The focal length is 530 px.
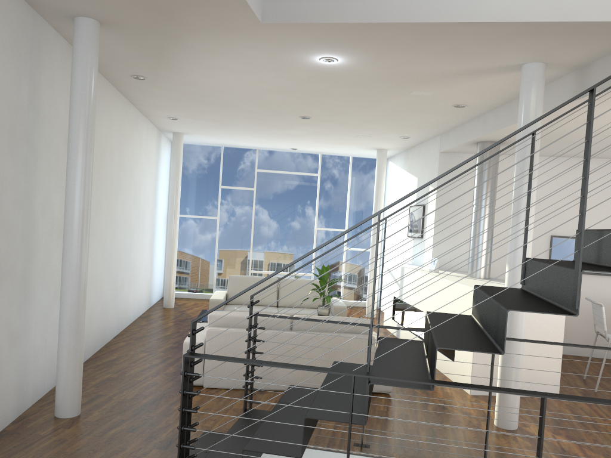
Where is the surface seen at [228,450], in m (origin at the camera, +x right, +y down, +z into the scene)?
(-0.37, 0.99, 2.52)

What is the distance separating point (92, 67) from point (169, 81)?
137cm

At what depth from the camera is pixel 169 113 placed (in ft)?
19.2

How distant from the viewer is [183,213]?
8.28m

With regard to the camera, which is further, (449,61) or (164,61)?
(164,61)

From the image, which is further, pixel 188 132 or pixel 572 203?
pixel 188 132

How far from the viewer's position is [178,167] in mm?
7216

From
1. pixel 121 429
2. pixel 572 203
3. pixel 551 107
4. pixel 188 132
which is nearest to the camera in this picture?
pixel 121 429

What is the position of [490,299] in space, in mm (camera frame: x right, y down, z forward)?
(813, 247, 2322)

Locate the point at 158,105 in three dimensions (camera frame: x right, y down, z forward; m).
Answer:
(-1.53, -1.43, 5.49)

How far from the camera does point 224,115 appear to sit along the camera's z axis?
583 cm

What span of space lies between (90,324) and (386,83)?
10.4 feet

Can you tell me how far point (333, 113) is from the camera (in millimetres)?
5347

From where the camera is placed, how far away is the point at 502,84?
395 cm

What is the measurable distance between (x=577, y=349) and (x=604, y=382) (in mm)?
1111

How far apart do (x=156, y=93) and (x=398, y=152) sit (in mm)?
3925

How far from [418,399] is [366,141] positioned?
151 inches

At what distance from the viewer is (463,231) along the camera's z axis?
609 cm

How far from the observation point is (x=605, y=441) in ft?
11.2

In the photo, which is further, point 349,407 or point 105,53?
point 105,53

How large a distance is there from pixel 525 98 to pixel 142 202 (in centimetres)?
446

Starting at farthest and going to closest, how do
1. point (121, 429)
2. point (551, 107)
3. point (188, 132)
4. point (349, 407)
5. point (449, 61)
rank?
point (188, 132) → point (551, 107) → point (449, 61) → point (121, 429) → point (349, 407)

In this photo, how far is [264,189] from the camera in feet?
27.5
